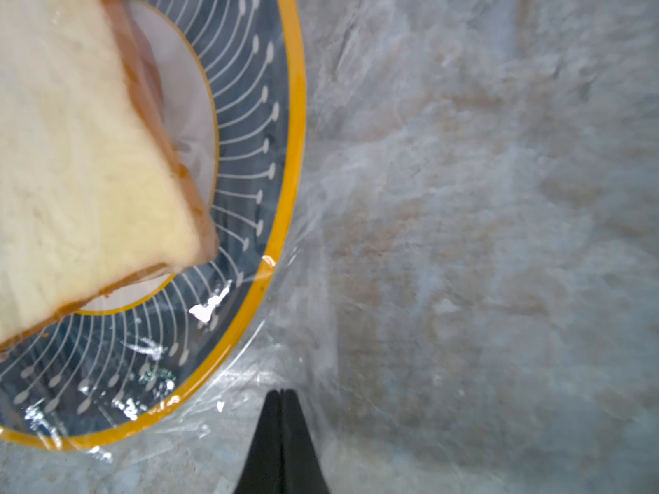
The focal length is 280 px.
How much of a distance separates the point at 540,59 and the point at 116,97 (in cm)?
13.8

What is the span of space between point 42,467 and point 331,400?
16.3cm

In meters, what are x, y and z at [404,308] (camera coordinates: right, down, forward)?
(0.027, 0.022, 0.111)

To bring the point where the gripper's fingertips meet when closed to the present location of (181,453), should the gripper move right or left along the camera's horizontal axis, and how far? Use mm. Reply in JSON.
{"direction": "left", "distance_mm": 54}

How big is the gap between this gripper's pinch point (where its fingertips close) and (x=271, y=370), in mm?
23

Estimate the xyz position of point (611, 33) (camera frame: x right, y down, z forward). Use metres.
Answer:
(0.090, -0.064, 0.105)

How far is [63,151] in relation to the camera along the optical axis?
0.07m

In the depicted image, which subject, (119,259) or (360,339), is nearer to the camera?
(119,259)

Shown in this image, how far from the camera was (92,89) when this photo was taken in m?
0.07

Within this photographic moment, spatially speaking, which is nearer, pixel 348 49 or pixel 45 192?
pixel 45 192

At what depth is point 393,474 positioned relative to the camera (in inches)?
4.46

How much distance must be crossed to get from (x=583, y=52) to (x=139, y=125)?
5.68 inches

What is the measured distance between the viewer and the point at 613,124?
105mm

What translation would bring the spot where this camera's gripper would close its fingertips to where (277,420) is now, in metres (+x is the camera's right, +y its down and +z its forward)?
(-0.001, -0.005, -0.018)

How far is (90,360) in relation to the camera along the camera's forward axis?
0.11 metres

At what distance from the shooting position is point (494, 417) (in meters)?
0.11

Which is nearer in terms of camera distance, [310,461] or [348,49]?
[310,461]

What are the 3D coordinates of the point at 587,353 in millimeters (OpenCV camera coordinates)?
(85, 33, 108)

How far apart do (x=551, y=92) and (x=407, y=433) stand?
12.4 centimetres

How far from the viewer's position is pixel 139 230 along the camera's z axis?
0.252 ft

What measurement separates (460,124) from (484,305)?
6.1cm

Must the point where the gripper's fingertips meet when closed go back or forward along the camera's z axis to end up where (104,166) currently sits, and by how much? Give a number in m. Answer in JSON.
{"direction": "back", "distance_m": 0.019}

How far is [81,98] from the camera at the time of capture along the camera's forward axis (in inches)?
2.90

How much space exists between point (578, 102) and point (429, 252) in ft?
0.21

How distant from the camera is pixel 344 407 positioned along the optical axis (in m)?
0.11
